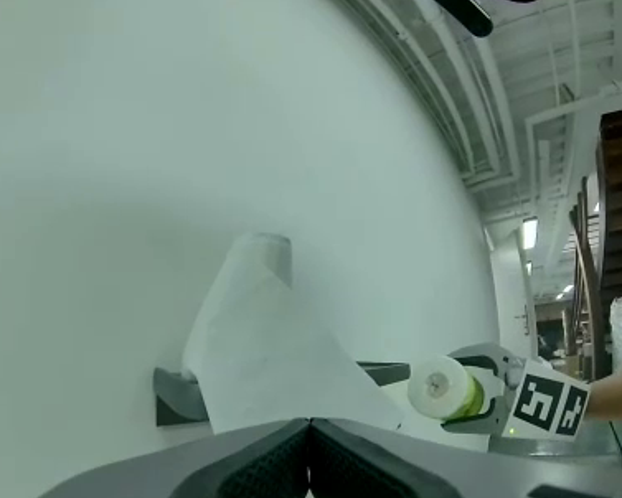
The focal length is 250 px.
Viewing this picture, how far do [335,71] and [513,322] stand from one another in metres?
3.504

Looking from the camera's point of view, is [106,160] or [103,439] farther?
[106,160]

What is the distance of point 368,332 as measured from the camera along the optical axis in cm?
41.5

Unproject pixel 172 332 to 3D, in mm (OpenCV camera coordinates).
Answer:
(-125, 71, 197)

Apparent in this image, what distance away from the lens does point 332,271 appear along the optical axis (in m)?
0.381

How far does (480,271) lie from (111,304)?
2324 mm

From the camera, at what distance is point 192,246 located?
235 millimetres

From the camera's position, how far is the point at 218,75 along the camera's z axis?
32.1 cm

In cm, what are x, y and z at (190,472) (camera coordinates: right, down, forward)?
(-3.6, 6.3, 4.9)

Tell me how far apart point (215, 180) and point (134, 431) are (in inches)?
10.34

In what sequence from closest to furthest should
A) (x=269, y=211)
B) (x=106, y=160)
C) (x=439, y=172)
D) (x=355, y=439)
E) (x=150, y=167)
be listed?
(x=355, y=439) → (x=106, y=160) → (x=150, y=167) → (x=269, y=211) → (x=439, y=172)

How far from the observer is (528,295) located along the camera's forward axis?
2.265 meters

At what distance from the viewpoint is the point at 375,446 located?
0.220 ft

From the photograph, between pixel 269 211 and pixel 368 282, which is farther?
pixel 368 282

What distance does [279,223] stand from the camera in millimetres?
329

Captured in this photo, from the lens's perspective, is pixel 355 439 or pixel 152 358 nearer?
pixel 355 439

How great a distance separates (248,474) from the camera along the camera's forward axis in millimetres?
55

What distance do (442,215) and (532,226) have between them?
3.093m

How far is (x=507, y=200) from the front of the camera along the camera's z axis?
9.271 ft

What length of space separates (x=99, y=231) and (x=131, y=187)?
2.05 inches

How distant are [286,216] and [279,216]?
0.012m

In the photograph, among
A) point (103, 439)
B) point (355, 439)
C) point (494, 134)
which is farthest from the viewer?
point (494, 134)

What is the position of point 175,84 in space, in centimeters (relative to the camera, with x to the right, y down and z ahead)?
(-16.2, -20.8, 26.7)
